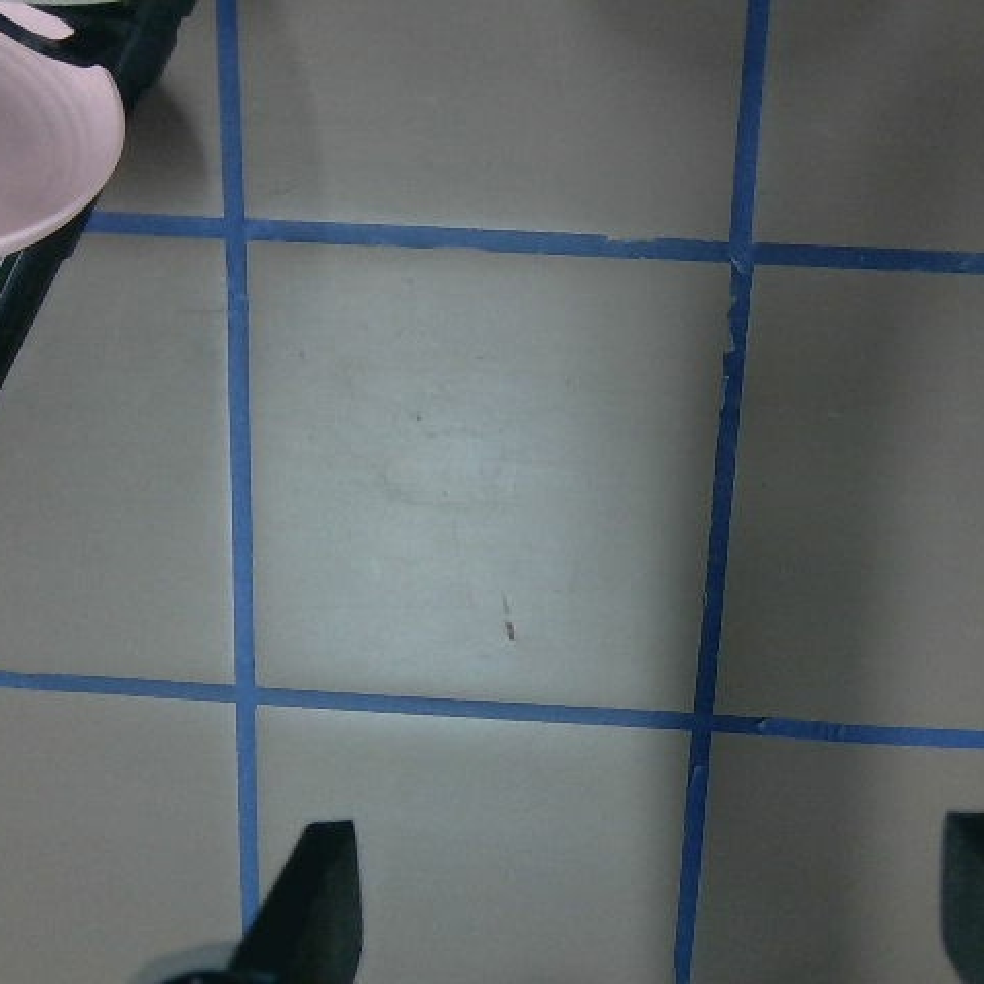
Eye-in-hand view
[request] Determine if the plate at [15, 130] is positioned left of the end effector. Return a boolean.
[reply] True
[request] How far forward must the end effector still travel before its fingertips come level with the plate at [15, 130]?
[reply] 10.4in.
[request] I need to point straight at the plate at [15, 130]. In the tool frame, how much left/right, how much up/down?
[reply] Left: 9.9in; up: 7.2in.
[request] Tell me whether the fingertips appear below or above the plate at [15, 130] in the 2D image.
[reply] Below.
